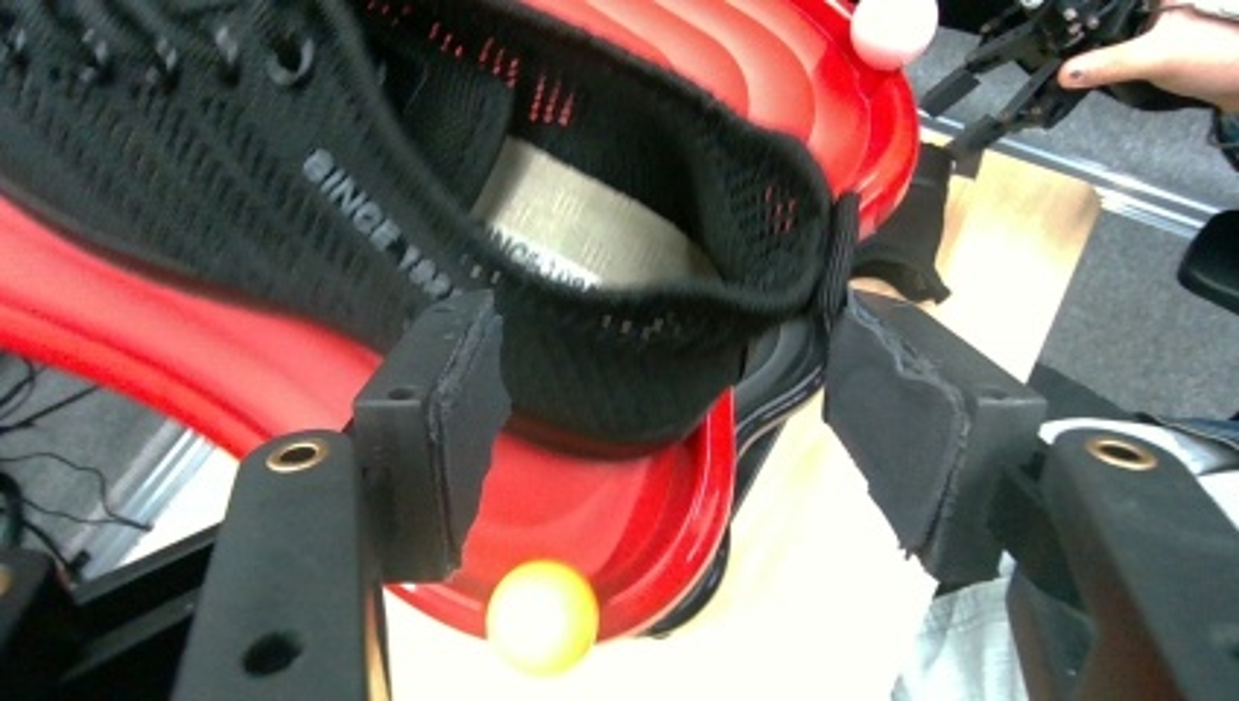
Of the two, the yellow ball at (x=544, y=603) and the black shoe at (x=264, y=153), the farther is the black shoe.
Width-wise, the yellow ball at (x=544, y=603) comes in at 2.9 centimeters.
